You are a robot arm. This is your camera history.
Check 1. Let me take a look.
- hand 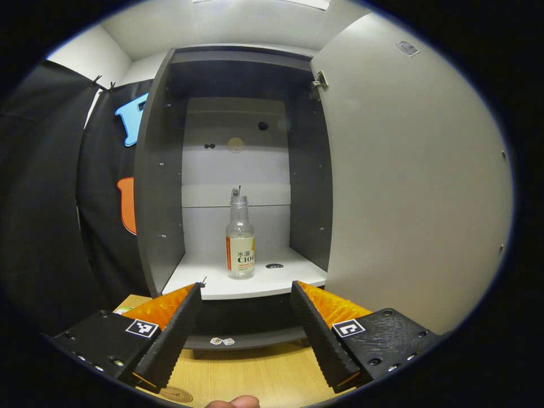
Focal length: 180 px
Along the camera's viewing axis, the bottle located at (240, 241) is thirty-six centimetres out.
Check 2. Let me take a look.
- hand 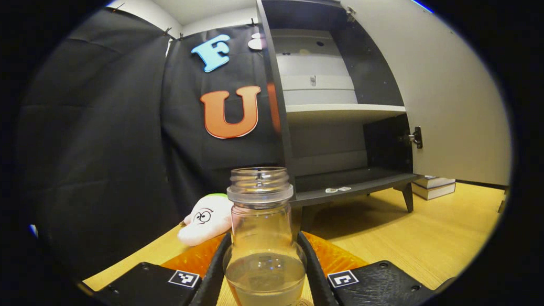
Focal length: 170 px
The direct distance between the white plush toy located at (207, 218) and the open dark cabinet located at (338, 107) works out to forty-one centimetres.
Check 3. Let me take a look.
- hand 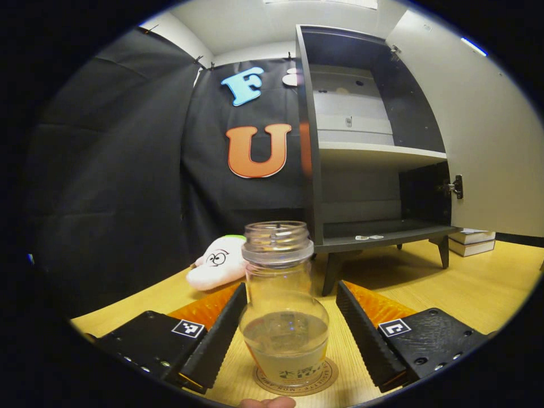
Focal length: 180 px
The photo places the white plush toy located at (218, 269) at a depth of thirty-five centimetres.
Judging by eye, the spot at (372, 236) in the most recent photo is thirty centimetres from the camera.
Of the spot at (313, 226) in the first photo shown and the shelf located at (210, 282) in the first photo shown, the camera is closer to the shelf located at (210, 282) in the first photo shown.
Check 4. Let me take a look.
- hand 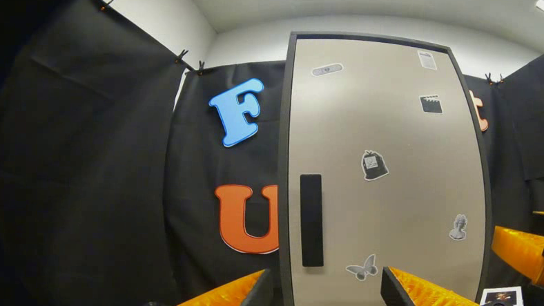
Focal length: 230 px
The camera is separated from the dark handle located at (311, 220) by thirty centimetres.
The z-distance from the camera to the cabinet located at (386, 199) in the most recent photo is twenty-nine centimetres.
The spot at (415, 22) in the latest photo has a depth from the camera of one hundred forty-one centimetres.
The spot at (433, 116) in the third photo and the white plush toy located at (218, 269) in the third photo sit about sixty-nine centimetres from each other.
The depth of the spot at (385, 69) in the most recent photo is thirty-six centimetres.
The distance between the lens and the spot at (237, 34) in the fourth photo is one hundred ninety-one centimetres.
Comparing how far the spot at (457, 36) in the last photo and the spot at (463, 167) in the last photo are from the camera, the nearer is the spot at (463, 167) in the last photo.
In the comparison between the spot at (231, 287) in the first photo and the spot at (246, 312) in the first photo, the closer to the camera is the spot at (231, 287) in the first photo.
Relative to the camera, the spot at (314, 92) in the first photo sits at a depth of thirty-six centimetres.
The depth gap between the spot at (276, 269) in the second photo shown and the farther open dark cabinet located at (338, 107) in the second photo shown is twenty-three centimetres.
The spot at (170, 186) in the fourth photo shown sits eighty-six centimetres from the camera.
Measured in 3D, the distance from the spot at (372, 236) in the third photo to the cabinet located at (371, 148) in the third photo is nineteen centimetres.
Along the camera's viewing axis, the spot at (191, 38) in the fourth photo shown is one hundred sixty-three centimetres out.
